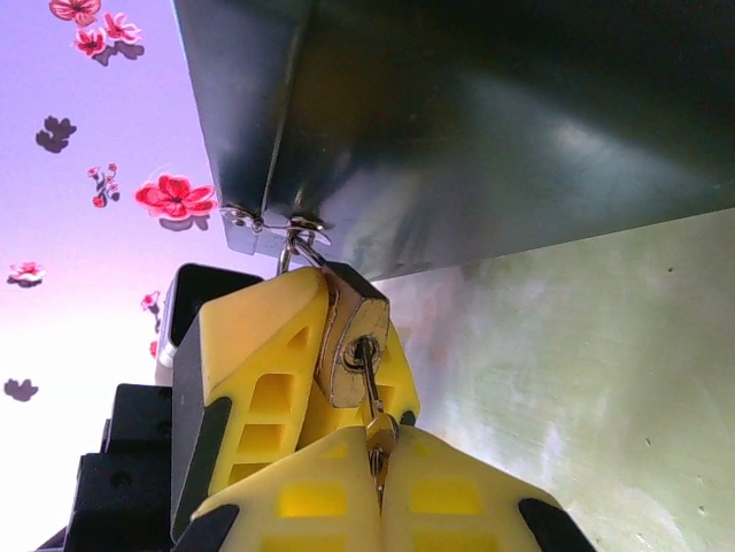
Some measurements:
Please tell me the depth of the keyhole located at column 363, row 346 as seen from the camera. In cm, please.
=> 10.6cm
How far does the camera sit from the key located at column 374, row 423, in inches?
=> 3.6in
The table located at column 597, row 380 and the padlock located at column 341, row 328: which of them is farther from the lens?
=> the table
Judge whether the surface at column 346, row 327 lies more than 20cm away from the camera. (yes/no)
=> no
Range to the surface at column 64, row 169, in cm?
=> 66.2cm
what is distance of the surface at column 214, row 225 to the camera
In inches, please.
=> 28.0in
